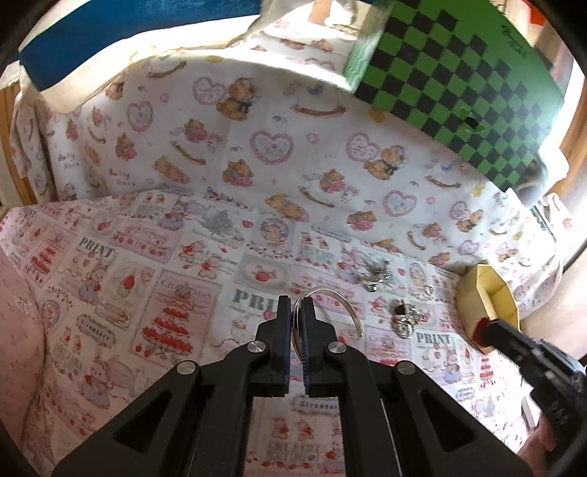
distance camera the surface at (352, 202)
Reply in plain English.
Roughly 8.2 in from the viewpoint.

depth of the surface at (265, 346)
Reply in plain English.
3.0 in or so.

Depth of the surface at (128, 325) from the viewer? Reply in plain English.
Depth: 4.9 in.

